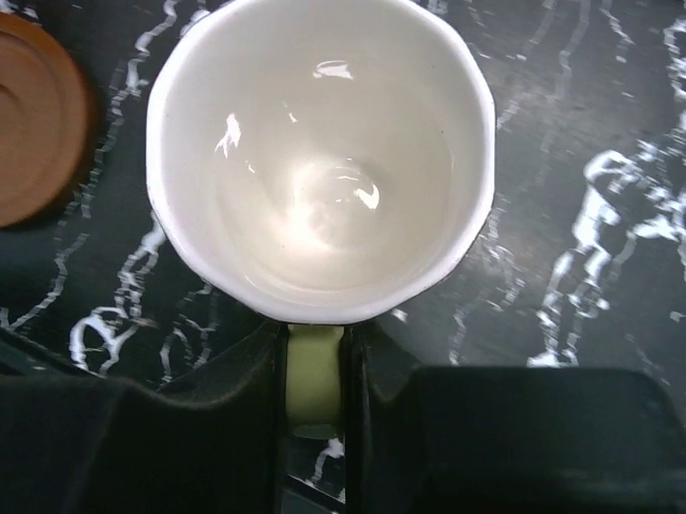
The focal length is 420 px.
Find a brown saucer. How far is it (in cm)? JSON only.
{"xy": [46, 99], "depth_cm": 20.8}
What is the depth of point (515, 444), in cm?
3.0
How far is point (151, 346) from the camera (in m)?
0.214
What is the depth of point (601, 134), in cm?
20.4
